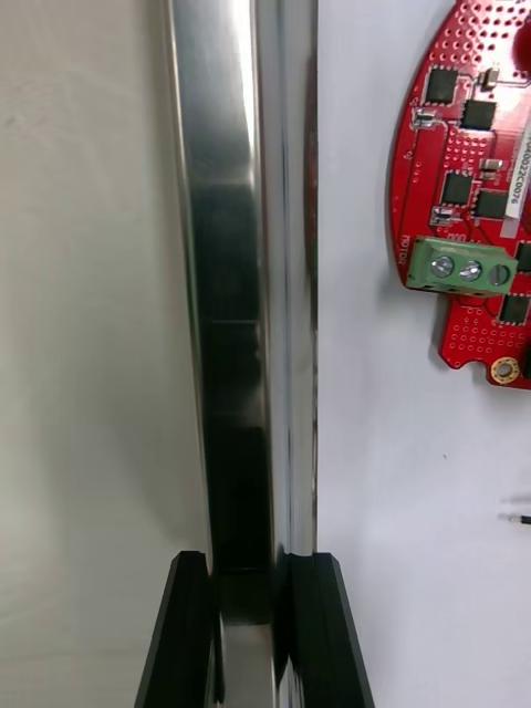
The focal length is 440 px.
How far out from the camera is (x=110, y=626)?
0.378 ft

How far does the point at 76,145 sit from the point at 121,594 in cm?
10.7

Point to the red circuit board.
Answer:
[470, 188]

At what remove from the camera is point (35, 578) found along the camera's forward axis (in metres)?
0.110

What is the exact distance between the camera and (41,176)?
0.274 ft

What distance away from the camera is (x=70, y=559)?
0.354 ft

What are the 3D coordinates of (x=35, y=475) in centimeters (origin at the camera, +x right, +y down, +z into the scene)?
(-5.1, 2.8, 10.0)

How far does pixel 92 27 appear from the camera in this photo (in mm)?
77

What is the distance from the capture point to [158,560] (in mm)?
111

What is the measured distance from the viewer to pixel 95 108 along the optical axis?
81mm

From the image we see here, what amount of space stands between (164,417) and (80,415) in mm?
18

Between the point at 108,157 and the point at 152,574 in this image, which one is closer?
the point at 108,157

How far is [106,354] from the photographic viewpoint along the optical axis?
95 mm

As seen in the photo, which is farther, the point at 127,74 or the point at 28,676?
the point at 28,676

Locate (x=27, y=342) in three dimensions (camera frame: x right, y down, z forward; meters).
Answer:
(-0.049, -0.002, 0.092)

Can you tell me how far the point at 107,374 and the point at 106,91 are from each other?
0.183ft
